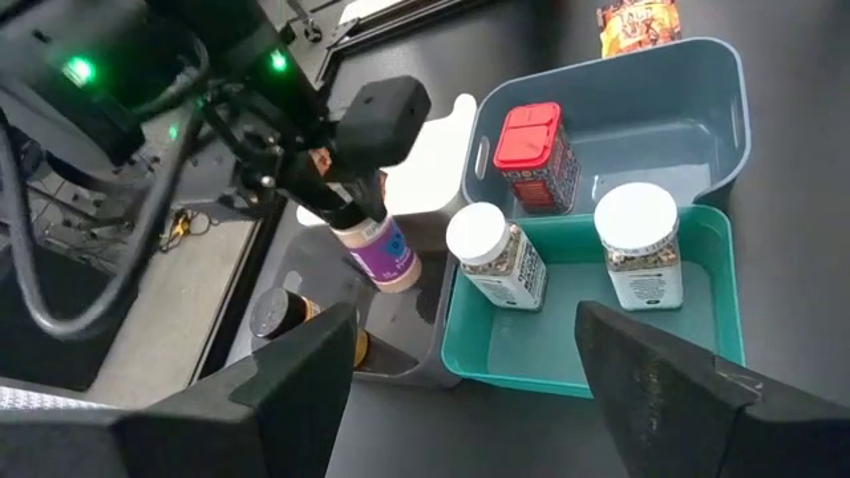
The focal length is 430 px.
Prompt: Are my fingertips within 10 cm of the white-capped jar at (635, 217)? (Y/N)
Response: N

